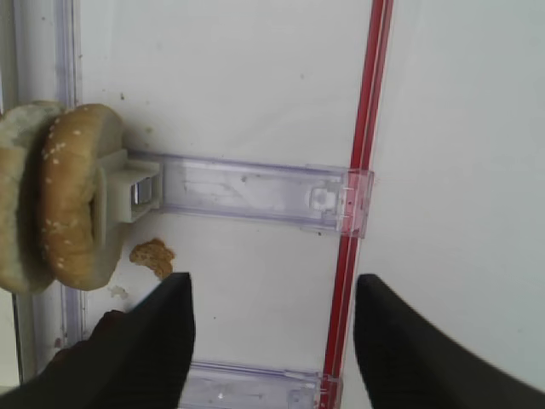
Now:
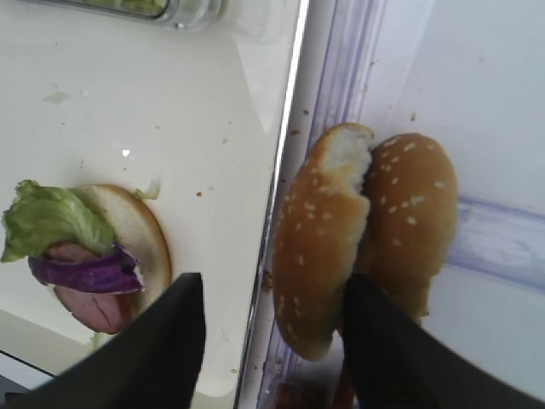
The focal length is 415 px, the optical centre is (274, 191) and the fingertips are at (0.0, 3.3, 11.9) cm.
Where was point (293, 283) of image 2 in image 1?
out of view
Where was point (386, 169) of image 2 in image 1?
[51, 129]
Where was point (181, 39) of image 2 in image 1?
out of view
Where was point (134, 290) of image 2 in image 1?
out of view
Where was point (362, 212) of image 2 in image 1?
[17, 158]
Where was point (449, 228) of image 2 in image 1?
[84, 163]
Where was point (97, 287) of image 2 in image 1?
out of view
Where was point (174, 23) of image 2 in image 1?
out of view
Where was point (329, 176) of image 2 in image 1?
out of view
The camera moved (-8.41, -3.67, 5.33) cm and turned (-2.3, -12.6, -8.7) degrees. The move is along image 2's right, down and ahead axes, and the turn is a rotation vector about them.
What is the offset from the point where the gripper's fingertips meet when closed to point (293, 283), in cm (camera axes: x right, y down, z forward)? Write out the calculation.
In image 1: out of view, so can't triangulate
Depth by eye ≈ 12.8 cm
Right of the camera = (x - centre x) * depth / focal length = (293 - 274) * 12.8 / 415 = 0.6 cm
Down from the camera = (y - centre y) * depth / focal length = (283 - 191) * 12.8 / 415 = 2.8 cm
Offset = (right, down, depth) - fingertips = (0.6, 2.8, 12.8) - (0.0, 3.3, 11.9) = (0.6, -0.5, 0.9) cm
Between the fingers? maybe
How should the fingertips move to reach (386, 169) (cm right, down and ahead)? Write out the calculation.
In image 1: (51, 129)
Lens distortion: small
Without the rotation = (51, 129) rotated by (2.3, 12.6, 8.7) degrees = (168, 94)
Shift in x = 168 - 386 = -218 px
Pixels from centre = 168 - 274 = -106 px
Depth = (focal length * move right - pixels from centre * move ahead) / shift = (415 * (-8.41) - (-106) * 5.33) / (-218) = (-3490.15 - (-564.98)) / (-218) = -2925.17 / (-218) = 13.4 cm
Right of the camera = (x - centre x) * depth / focal length = (386 - 274) * 13.4 / 415 = 3.6 cm
Down from the camera = (y - centre y) * depth / focal length = (169 - 191) * 13.4 / 415 = -0.7 cm
Offset = (right, down, depth) - fingertips = (3.6, -0.7, 13.4) - (0.0, 3.3, 11.9) = (3.6, -4.0, 1.5) cm
Between the fingers? no
